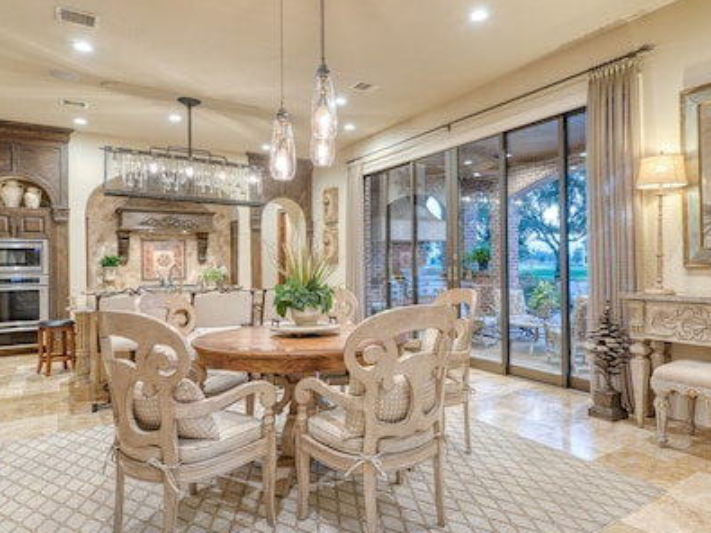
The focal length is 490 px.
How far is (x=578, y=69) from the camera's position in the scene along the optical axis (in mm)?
4053

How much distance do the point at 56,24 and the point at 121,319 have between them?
298 cm

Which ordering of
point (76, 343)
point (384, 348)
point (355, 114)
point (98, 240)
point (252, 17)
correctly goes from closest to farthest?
point (384, 348)
point (252, 17)
point (76, 343)
point (355, 114)
point (98, 240)

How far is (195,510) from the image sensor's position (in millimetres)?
2418

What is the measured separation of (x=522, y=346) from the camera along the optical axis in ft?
16.5

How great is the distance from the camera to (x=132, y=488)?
2683mm

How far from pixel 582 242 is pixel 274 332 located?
293 centimetres

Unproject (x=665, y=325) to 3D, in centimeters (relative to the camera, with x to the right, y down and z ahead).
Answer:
(207, 39, 313)

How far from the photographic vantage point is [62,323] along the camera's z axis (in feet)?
17.5

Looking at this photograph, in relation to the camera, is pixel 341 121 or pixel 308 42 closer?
pixel 308 42

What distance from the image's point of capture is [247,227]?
8119 mm

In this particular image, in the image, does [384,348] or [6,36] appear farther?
[6,36]

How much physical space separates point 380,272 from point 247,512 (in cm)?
478

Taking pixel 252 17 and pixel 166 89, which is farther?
pixel 166 89

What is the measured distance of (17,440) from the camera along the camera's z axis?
11.5ft

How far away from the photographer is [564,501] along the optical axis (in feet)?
7.73

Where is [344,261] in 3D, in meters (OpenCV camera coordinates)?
(-0.14, -0.07, 7.56)

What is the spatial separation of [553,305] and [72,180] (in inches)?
255

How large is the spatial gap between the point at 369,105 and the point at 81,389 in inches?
162

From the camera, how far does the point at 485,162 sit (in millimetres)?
5252

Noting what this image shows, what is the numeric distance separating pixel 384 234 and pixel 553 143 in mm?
2894

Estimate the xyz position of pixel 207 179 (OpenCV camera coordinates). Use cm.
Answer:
(-164, -99, 563)

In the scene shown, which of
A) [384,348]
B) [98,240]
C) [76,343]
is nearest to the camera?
[384,348]
